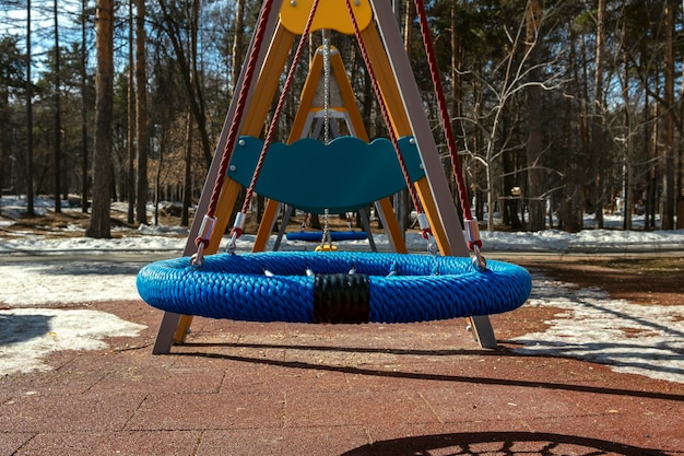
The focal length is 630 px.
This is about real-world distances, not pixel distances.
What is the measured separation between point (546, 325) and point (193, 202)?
2121 inches

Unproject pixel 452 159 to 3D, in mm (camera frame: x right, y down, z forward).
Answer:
(486, -302, 2756)

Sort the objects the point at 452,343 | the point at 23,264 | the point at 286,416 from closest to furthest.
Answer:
the point at 286,416, the point at 452,343, the point at 23,264

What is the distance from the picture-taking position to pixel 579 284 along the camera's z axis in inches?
354

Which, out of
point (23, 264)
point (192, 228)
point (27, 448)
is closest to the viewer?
point (27, 448)

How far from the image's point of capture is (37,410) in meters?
3.26

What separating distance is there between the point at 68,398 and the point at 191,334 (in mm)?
2115

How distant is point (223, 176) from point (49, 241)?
15.3m

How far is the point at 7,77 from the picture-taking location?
3322cm

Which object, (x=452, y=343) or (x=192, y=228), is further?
(x=452, y=343)

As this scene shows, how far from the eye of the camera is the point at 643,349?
16.0 feet

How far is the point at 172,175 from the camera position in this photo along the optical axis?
38.2 m

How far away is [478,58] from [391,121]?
22892 millimetres

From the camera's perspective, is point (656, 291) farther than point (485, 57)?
No

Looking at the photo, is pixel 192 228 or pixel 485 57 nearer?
pixel 192 228

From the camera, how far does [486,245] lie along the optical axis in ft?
53.9

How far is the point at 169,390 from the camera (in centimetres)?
368

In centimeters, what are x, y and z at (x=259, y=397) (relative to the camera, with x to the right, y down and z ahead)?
(-47, 97, 359)

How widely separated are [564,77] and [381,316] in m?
26.9

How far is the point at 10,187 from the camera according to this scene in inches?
2440

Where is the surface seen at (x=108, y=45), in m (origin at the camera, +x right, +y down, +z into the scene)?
(-5.95, -4.66, 16.03)

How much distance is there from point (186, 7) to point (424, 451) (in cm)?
2117

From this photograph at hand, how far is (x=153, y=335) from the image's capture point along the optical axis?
547 centimetres
